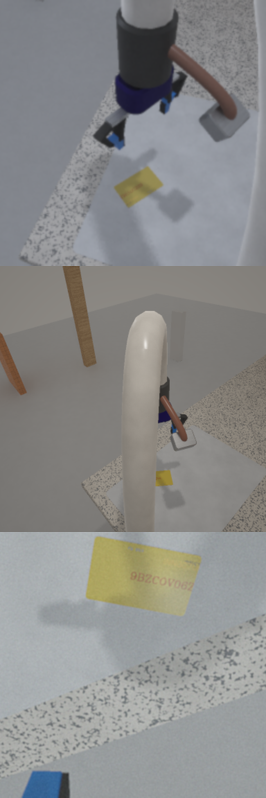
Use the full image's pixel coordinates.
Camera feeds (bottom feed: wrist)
(1) how far forward must the claw go to be level with the card
Solution: 8.2 inches
(2) Relative to my fingertips, how far to the side is the card?
Solution: left by 0.2 inches
